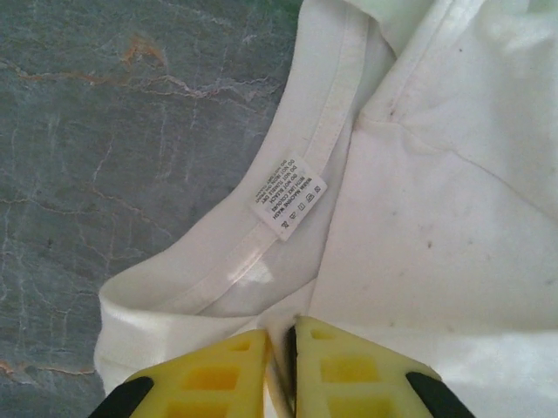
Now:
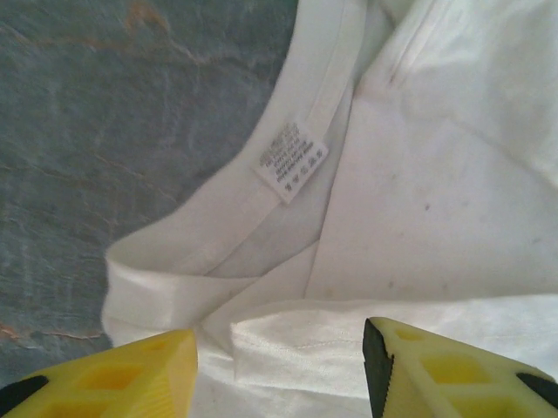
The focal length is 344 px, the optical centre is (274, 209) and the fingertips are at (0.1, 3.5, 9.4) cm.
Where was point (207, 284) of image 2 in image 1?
[202, 323]
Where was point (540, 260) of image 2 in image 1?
[555, 303]
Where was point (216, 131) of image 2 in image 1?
[213, 165]
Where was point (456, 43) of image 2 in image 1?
[458, 78]
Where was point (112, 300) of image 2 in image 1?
[103, 340]
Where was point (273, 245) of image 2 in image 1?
[269, 282]
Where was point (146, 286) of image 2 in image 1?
[139, 325]
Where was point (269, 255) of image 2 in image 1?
[265, 293]
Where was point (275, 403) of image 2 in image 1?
out of view
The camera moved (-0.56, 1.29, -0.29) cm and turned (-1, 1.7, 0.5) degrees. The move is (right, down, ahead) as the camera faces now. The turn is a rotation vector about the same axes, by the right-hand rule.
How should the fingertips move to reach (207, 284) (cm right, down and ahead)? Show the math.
In image 1: (202, 323)
Lens distortion: small
Without the rotation = (202, 323) rotated by (1, -1.7, -0.5) degrees = (193, 318)
Shift in y = 318 - 284 = 34 px
Pixels from centre = 318 - 209 = 109 px
Depth = (focal length × move down - pixels from centre × move ahead) / shift = (344 × 1.29 - 109 × (-0.29)) / 34 = (443.76 - (-31.61)) / 34 = 475.37 / 34 = 14.0 cm
Right of the camera = (x - centre x) × depth / focal length = (207 - 274) × 14.0 / 344 = -2.7 cm
Down from the camera = (y - centre y) × depth / focal length = (284 - 209) × 14.0 / 344 = 3.1 cm
Offset = (right, down, depth) - fingertips = (-2.7, 3.1, 14.0) - (0.1, 3.5, 9.4) = (-2.8, -0.4, 4.6) cm
Between the fingers? no
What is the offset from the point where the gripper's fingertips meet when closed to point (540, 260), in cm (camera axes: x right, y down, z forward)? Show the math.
In image 1: (555, 303)
Lens distortion: small
Without the rotation = (555, 303) rotated by (1, -1.7, -0.5) degrees = (538, 292)
Shift in y = 292 - 260 = 32 px
Pixels from centre = 292 - 209 = 83 px
Depth = (focal length × move down - pixels from centre × move ahead) / shift = (344 × 1.29 - 83 × (-0.29)) / 32 = (443.76 - (-24.07)) / 32 = 467.83 / 32 = 14.6 cm
Right of the camera ≈ 11.5 cm
Down from the camera ≈ 2.2 cm
Offset = (right, down, depth) - fingertips = (11.5, 2.2, 14.6) - (0.1, 3.5, 9.4) = (11.4, -1.3, 5.2) cm
Between the fingers? no
